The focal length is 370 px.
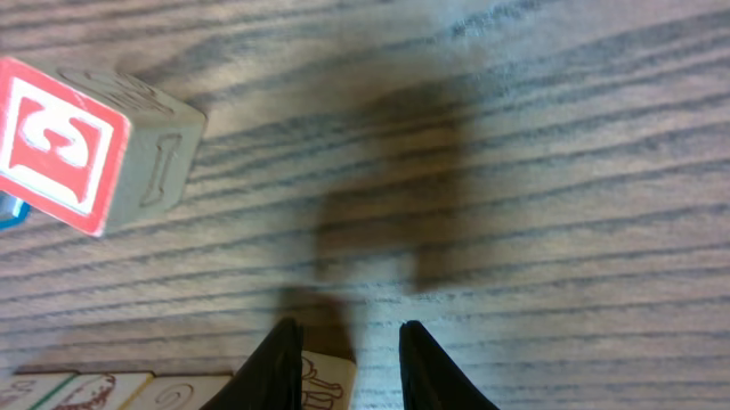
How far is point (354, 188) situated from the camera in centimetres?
10.4

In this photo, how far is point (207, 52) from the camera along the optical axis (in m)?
0.099

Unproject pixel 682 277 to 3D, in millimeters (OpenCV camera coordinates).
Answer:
(86, 20, 98)

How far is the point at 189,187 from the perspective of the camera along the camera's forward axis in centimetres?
11.0

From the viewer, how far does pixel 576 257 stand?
100mm

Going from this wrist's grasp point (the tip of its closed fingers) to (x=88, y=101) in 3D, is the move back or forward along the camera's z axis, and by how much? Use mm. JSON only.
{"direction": "back", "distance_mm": 20}

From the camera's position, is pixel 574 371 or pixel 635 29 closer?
pixel 635 29

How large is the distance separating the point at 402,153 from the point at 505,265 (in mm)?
43

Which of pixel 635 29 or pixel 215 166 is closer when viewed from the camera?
pixel 635 29

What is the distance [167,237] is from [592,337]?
0.131 metres

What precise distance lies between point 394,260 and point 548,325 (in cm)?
4.8

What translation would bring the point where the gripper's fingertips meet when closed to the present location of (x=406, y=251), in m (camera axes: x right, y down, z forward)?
(0.013, -0.021, 0.011)

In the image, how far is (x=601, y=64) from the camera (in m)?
0.088

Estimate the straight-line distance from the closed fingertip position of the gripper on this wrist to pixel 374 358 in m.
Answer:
0.026

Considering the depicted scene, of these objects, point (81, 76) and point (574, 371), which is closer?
point (81, 76)

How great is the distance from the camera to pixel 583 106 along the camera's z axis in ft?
0.298

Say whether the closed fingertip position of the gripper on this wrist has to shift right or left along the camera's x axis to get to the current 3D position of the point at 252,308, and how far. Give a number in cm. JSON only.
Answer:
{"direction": "left", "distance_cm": 3.5}

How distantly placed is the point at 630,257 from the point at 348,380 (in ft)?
0.282

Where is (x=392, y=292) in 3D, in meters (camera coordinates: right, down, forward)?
(0.009, 0.026, 0.110)

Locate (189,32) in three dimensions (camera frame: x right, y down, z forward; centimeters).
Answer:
(-4.6, -4.6, 9.9)

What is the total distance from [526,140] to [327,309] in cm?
7.4

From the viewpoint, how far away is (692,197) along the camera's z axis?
0.304ft

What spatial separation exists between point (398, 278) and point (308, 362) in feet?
0.128

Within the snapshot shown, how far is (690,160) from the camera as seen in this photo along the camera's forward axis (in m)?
0.091

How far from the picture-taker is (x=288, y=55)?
0.097 m
